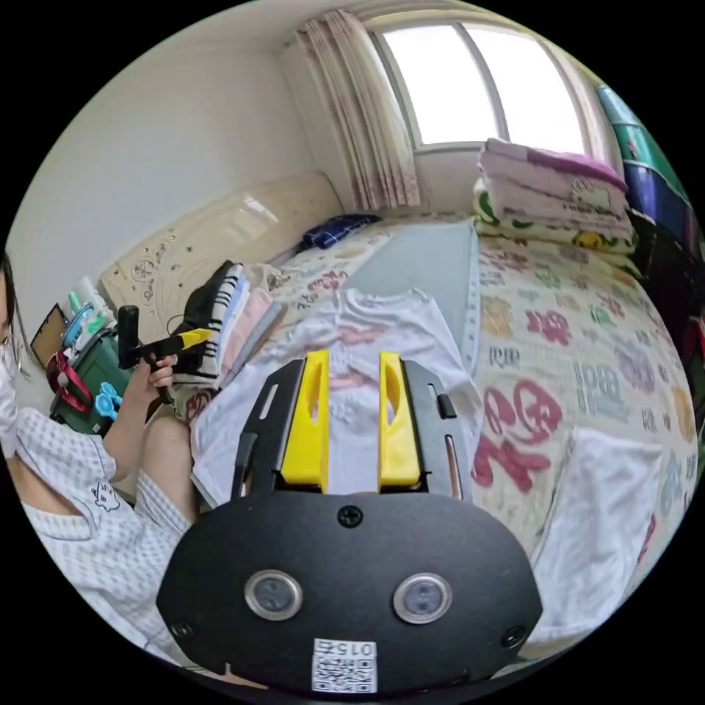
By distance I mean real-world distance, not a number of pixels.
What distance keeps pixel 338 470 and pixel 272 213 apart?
2000mm

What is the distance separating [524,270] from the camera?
0.664 metres

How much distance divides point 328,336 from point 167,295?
1.280 m

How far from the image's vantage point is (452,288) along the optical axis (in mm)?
679

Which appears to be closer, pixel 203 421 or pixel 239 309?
pixel 203 421

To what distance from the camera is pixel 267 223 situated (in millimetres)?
1501

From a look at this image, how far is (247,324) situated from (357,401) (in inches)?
21.37

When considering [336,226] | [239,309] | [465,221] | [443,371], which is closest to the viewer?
[443,371]

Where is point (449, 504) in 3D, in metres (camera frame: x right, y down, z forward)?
(0.027, 0.040, 0.045)

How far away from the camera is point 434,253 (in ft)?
3.044

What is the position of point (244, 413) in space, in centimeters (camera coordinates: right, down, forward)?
(-31.0, 16.1, 55.0)

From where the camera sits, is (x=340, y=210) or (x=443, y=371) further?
(x=340, y=210)

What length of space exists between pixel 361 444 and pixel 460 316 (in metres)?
0.467

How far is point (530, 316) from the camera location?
0.503 metres

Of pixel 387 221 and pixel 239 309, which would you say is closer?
pixel 239 309

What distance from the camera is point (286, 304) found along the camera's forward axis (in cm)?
98.5

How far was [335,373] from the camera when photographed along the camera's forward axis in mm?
553

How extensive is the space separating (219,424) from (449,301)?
0.844 metres

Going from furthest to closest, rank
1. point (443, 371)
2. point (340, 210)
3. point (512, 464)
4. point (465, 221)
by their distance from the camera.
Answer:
point (340, 210) → point (465, 221) → point (443, 371) → point (512, 464)

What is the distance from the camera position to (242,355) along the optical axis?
72.8 centimetres

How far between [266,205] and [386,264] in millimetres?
1361

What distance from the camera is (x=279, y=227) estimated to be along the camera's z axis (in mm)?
1588

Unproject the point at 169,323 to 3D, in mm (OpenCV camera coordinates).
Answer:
(-1239, -239, 1091)
